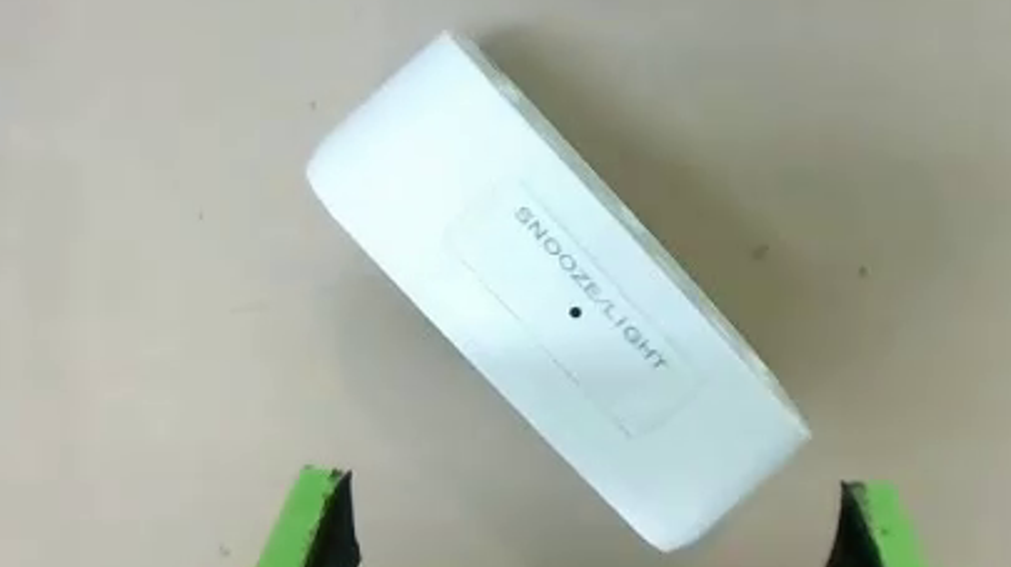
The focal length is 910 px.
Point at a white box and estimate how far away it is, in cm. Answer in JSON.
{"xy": [552, 325], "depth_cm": 19.4}
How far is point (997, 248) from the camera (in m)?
0.244
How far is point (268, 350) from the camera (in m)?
0.278
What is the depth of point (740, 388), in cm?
19.2
